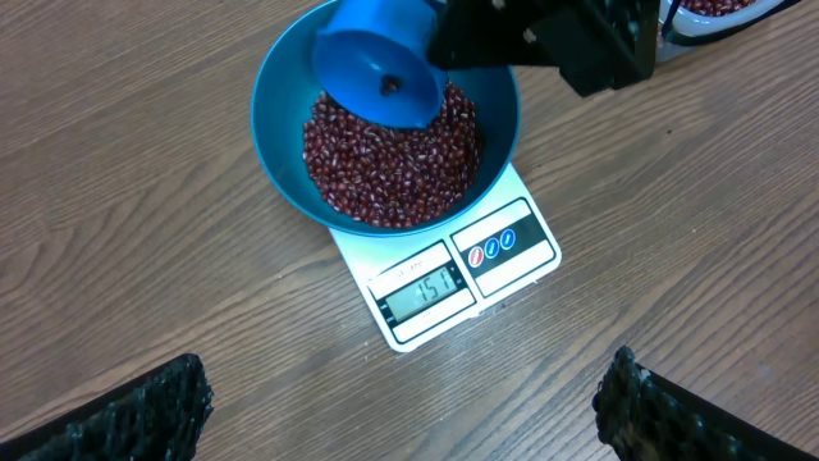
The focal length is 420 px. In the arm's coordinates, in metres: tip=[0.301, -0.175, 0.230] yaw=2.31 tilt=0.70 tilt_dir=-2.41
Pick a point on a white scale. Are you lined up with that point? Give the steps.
White scale: at (437, 274)
Where the gripper would land if it went straight down: (405, 347)
Offset right in the picture ~ 0.024 m
Offset up in the picture ~ 0.054 m
Picture right, in the arm's axes = (cos(yaw), sin(yaw)) = (cos(2.31), sin(2.31)) = (-0.674, 0.739)
Picture up, in the arm's axes = (-sin(yaw), cos(yaw)) = (-0.739, -0.674)
Move = offset right * picture right + offset up * picture up = 0.024 * (-0.674, 0.739) + 0.054 * (-0.739, -0.674) = (-0.056, -0.019) m
Target = tip + move = (0.301, -0.175) + (-0.056, -0.019) = (0.245, -0.194) m
Length of the move = sqrt((-0.056)**2 + (-0.019)**2) = 0.059 m
Lined up (within 0.02 m)? 0.059 >= 0.02, so no
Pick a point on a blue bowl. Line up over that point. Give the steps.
Blue bowl: at (288, 87)
Where the gripper would land if it went straight down: (405, 347)
Offset right in the picture ~ -0.085 m
Offset up in the picture ~ 0.175 m
Picture right, in the arm's axes = (cos(yaw), sin(yaw)) = (cos(2.31), sin(2.31)) = (-0.674, 0.739)
Picture up, in the arm's axes = (-sin(yaw), cos(yaw)) = (-0.739, -0.674)
Move = offset right * picture right + offset up * picture up = -0.085 * (-0.674, 0.739) + 0.175 * (-0.739, -0.674) = (-0.072, -0.181) m
Target = tip + move = (0.301, -0.175) + (-0.072, -0.181) = (0.229, -0.356) m
Length of the move = sqrt((-0.072)**2 + (-0.181)**2) = 0.195 m
Already lined up (within 0.02 m)? 0.195 >= 0.02, so no
